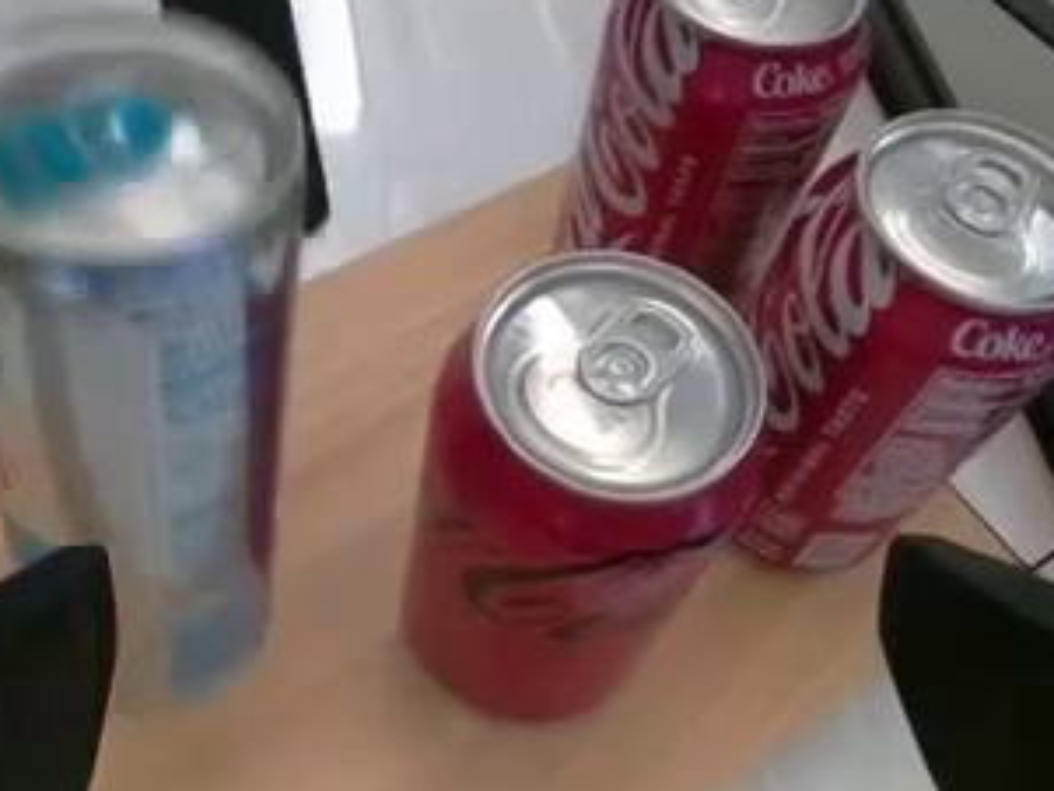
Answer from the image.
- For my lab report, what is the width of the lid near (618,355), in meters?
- about 0.054m
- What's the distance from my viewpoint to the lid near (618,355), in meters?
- about 0.211m
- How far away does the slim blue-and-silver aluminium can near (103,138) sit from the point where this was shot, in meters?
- about 0.152m
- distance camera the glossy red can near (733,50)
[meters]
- about 0.260m
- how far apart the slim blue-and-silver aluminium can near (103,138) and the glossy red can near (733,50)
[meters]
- about 0.167m
